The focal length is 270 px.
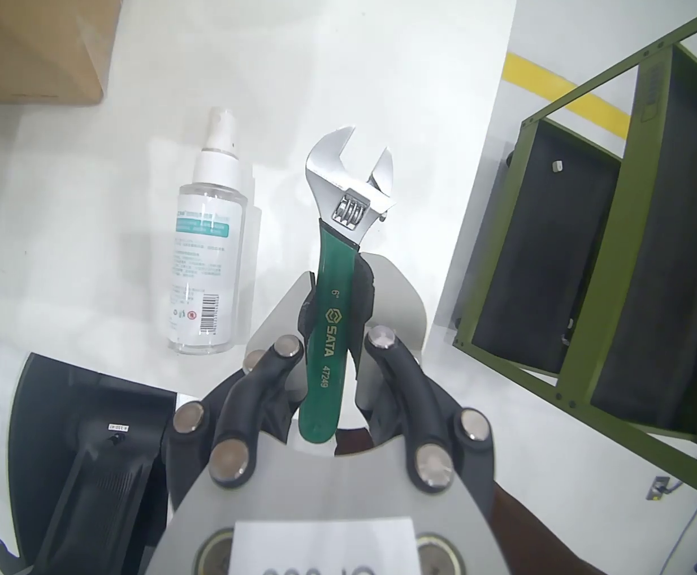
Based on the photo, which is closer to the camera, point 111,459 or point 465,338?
point 111,459

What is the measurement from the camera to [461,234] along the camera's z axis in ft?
2.762

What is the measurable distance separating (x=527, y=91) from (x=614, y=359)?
0.886 m

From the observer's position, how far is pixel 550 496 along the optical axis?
99.6cm

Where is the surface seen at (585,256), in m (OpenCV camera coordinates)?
(0.687, -0.087, 0.764)

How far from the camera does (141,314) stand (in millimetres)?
226

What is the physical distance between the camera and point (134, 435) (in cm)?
51.4

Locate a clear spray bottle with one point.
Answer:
[203,255]

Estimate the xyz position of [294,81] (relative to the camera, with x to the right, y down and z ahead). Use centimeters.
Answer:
(-5.0, -18.8, 23.3)

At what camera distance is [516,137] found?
32.99 inches

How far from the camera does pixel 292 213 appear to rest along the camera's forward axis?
23.9cm

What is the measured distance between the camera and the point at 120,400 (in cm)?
51.9

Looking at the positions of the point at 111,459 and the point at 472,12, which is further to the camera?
the point at 111,459

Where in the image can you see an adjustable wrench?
[349,181]

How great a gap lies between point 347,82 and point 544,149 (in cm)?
74.0

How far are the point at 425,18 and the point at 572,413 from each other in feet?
1.830

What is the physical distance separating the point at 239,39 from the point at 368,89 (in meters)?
0.125

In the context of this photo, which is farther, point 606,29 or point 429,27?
point 606,29

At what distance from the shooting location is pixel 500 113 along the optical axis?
0.824 m
